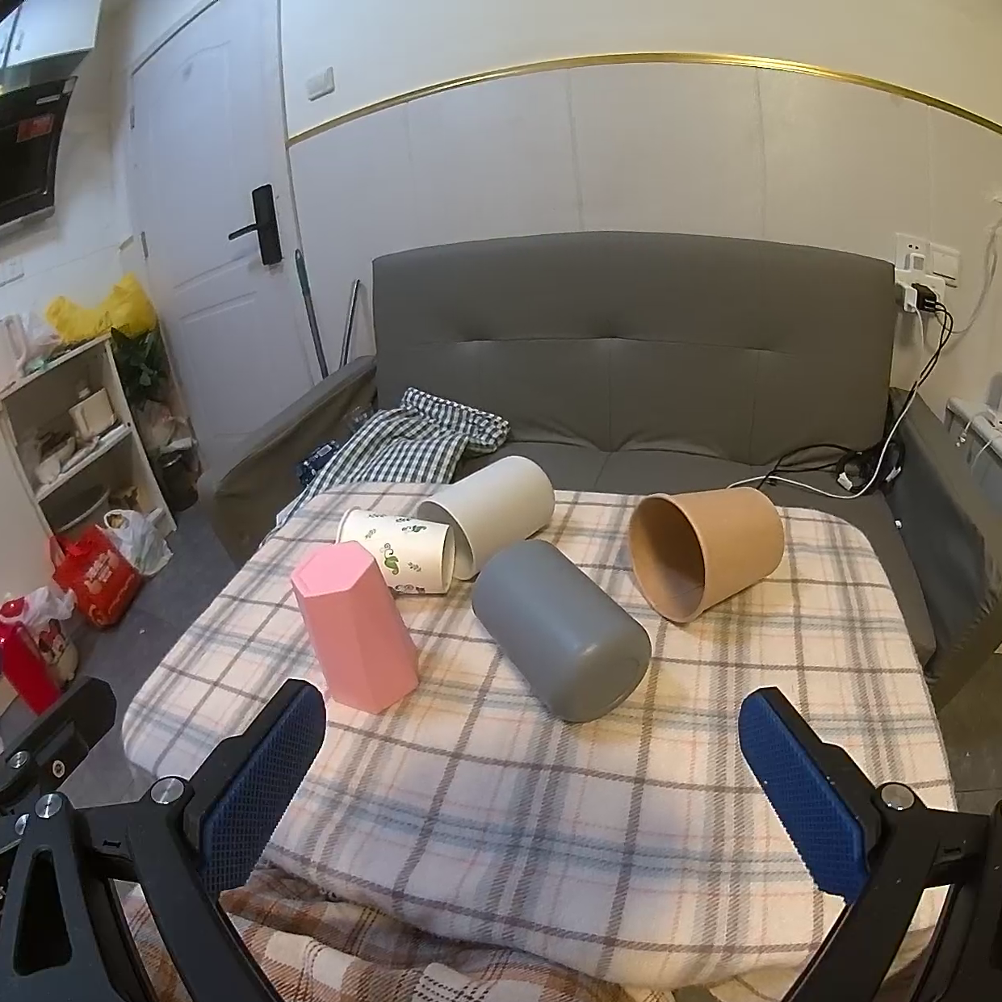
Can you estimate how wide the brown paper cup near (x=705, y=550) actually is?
76 millimetres.
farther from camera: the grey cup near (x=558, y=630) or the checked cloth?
The checked cloth.
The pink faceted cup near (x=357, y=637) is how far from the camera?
264 millimetres.
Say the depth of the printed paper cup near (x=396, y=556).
349 millimetres.
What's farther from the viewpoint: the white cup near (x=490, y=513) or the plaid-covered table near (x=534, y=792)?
The white cup.
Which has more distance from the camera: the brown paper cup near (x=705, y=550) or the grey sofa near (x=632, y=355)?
The grey sofa.
